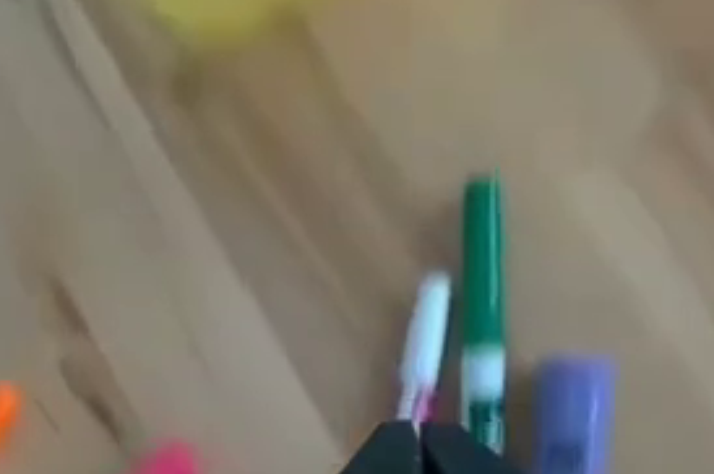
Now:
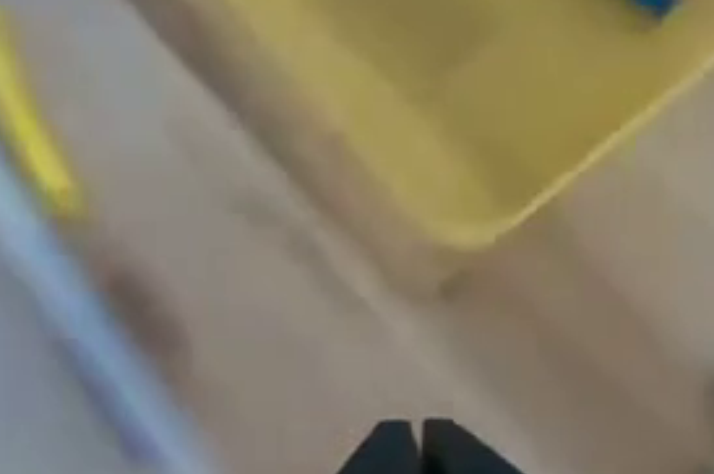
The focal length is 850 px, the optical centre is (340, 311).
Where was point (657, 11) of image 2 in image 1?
out of view
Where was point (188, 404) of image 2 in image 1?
out of view
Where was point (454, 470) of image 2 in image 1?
on the gripper
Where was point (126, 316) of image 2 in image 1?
out of view
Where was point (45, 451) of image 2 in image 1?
out of view
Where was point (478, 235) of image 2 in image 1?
[218, 26]
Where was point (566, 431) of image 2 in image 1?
[262, 239]
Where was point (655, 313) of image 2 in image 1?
[383, 132]
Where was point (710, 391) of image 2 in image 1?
[423, 221]
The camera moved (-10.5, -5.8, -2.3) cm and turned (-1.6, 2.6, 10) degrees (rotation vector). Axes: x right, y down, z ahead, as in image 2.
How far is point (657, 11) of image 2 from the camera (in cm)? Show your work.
In image 1: out of view, so can't triangulate
Estimated depth ≈ 26.4 cm
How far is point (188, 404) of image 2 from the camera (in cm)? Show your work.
In image 1: out of view, so can't triangulate
Estimated depth ≈ 26.8 cm
